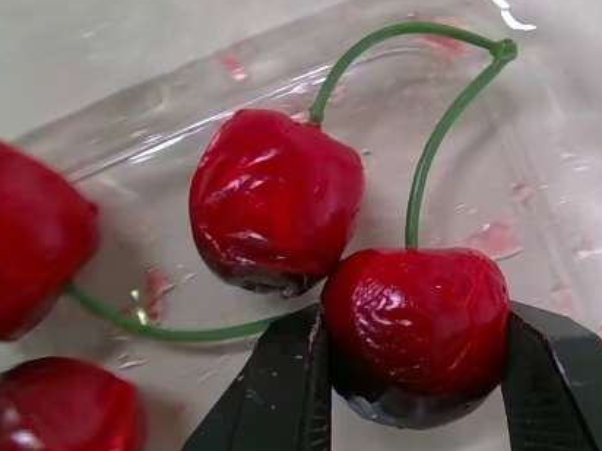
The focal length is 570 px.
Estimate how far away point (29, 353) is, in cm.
10.9
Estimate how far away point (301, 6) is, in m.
0.111
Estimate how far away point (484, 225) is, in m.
0.112
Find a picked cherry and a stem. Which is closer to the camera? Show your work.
Picked cherry: at (414, 315), depth ≈ 8.3 cm
Stem: at (209, 334), depth ≈ 11.0 cm
Depths: 8.3 < 11.0
Answer: picked cherry
